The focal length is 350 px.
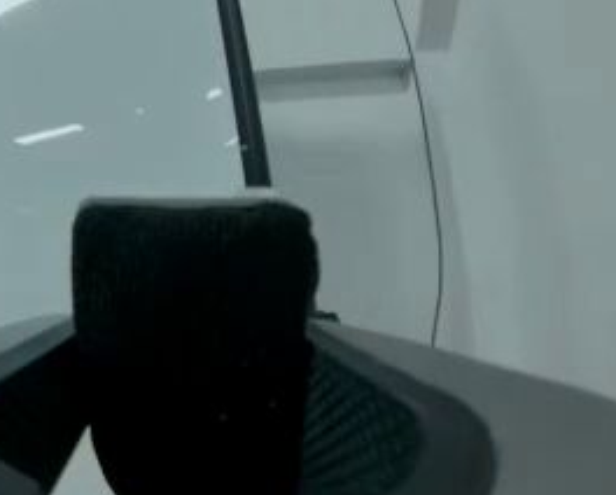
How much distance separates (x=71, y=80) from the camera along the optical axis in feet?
0.79

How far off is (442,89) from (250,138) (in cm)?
69.3

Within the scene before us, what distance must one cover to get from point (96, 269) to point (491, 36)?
83.6 centimetres

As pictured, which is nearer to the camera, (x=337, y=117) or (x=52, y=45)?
(x=52, y=45)

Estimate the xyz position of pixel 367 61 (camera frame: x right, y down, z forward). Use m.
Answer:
(0.146, -0.385, 0.708)

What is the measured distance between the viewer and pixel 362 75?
74.8cm

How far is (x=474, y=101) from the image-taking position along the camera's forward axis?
74.4 cm

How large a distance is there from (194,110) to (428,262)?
0.67 metres

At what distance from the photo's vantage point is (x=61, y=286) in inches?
9.94

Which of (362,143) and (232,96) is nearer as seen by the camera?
(232,96)

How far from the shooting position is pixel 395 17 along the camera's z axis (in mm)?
714

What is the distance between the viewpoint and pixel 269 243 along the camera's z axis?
8.3 centimetres

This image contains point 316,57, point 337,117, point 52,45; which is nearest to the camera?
point 52,45

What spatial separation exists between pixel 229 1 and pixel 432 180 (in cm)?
63.6

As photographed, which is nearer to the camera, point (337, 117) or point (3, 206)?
point (3, 206)

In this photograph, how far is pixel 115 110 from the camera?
24.9 cm

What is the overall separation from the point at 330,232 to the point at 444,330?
0.34 m

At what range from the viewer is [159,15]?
0.812ft

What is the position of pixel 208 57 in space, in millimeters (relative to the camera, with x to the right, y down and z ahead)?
(-78, -158, 258)

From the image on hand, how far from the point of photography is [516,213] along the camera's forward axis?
72.6 centimetres

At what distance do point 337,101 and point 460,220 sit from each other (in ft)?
1.25

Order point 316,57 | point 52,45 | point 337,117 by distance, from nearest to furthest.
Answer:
point 52,45 < point 316,57 < point 337,117

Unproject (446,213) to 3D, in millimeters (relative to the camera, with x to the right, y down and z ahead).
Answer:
(310, -65, 813)
